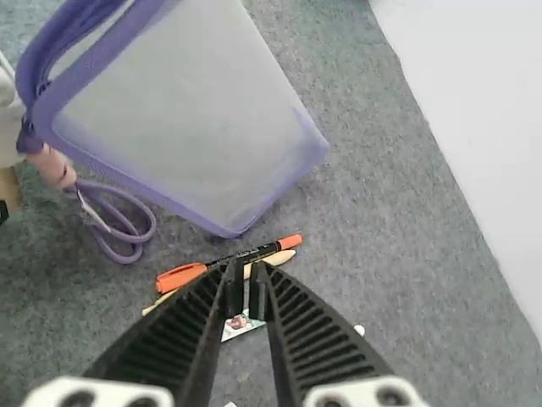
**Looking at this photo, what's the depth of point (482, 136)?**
50.4 cm

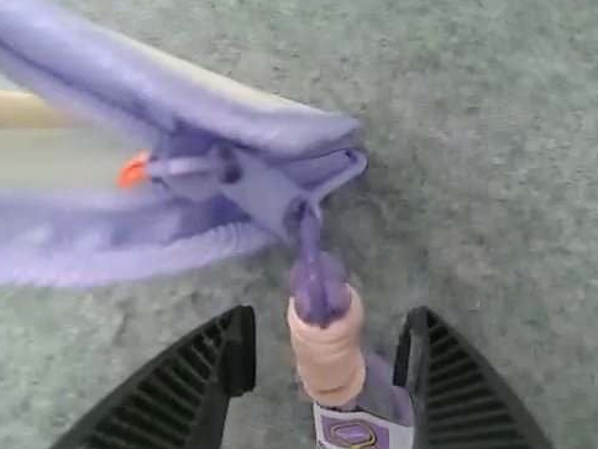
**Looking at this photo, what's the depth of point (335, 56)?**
29.0 cm

